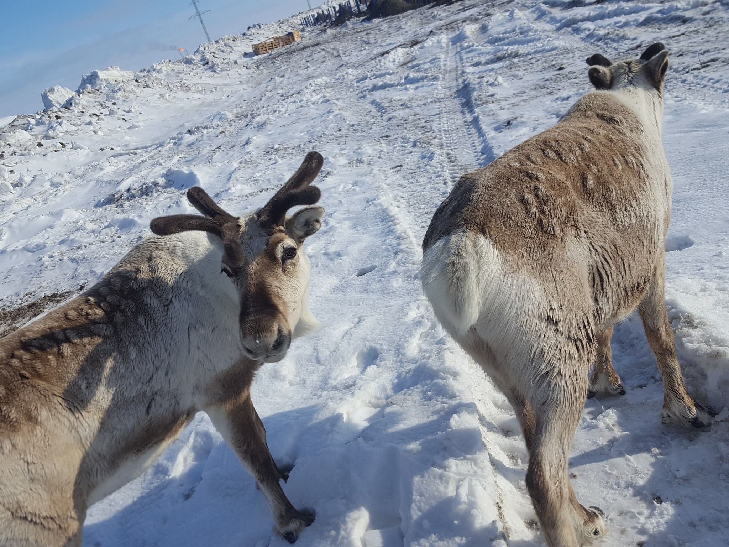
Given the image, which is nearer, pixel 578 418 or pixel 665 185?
pixel 578 418

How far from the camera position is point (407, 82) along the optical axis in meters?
15.3

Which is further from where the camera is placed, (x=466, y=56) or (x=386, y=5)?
(x=386, y=5)

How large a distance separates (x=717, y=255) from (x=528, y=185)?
283cm

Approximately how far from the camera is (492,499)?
2625 mm

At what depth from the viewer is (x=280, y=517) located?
3098mm

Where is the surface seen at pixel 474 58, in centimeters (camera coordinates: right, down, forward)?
(366, -717, 1499)

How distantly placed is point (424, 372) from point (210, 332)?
1.81 metres

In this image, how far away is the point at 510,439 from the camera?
131 inches

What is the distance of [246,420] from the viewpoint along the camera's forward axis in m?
3.31

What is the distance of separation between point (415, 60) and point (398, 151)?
9518 mm

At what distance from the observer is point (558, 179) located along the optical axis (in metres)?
2.63

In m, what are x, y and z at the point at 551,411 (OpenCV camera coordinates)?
(0.96, 0.71, 2.30)

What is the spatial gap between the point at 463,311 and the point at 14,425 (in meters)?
2.55

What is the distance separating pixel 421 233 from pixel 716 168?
3652mm

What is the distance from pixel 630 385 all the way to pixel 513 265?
2174mm

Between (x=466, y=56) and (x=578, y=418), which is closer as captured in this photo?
(x=578, y=418)

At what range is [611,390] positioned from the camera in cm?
353

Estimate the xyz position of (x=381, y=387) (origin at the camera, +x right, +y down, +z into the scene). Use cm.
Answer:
(15, 102, 402)

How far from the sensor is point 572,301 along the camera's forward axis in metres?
2.38

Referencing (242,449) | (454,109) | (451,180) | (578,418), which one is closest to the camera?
(578,418)

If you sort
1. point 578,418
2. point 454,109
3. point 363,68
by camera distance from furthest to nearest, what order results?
point 363,68, point 454,109, point 578,418

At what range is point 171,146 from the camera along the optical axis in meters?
16.5
